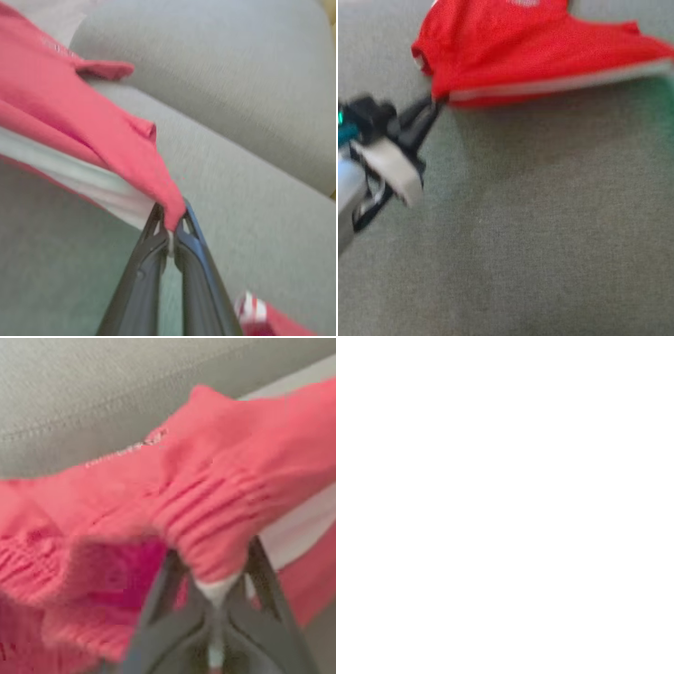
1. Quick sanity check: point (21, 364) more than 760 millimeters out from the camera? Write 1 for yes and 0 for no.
0
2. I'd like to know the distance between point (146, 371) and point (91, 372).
approx. 51 millimeters
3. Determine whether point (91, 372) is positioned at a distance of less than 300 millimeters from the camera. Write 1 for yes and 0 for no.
0
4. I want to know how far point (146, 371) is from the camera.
approx. 517 millimeters
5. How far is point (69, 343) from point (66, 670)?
approx. 396 millimeters
